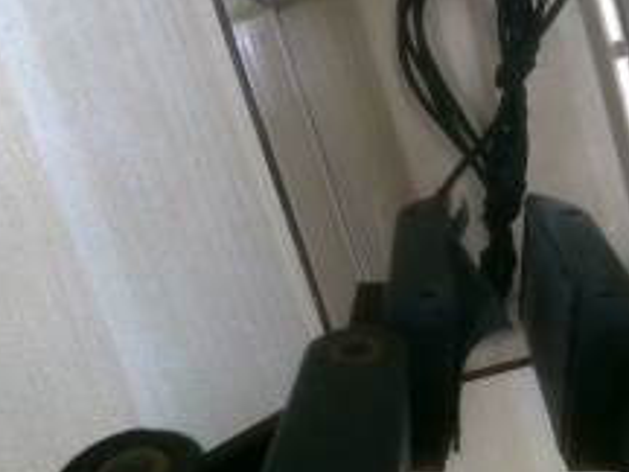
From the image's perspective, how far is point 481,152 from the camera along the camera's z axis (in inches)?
4.31

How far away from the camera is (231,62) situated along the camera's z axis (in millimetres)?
130

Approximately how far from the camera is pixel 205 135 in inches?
5.30

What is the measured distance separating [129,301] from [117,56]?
0.169 ft

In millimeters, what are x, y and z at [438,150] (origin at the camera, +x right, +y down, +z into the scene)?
(25, -17, 125)

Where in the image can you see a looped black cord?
[499, 42]

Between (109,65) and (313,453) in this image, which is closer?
(313,453)

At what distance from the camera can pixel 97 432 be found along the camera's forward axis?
6.10 inches

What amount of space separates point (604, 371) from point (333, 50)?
0.082 metres

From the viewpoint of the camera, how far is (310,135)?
129mm

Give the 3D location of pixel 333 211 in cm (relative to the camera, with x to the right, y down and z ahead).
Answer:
(0.4, -0.5, 13.2)

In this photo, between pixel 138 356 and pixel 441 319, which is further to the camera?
pixel 138 356

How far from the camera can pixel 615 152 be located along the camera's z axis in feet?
0.384

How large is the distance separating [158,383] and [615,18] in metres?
0.123

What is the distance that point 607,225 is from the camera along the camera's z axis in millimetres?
121

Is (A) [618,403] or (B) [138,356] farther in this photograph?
(B) [138,356]

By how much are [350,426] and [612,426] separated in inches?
1.29

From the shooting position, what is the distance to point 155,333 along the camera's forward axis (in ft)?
0.481
